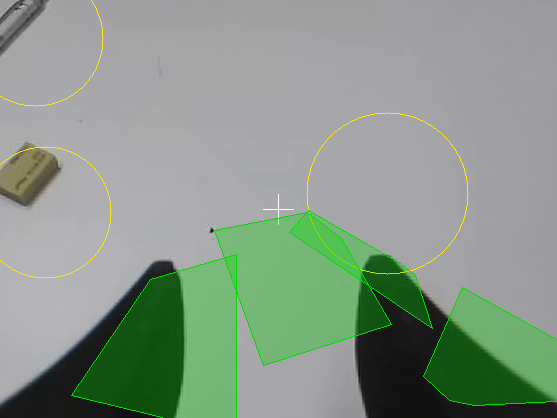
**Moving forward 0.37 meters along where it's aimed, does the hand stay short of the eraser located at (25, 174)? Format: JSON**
{"estimate": false}

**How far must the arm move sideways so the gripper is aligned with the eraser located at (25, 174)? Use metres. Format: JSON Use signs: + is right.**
{"right_m": -0.134}

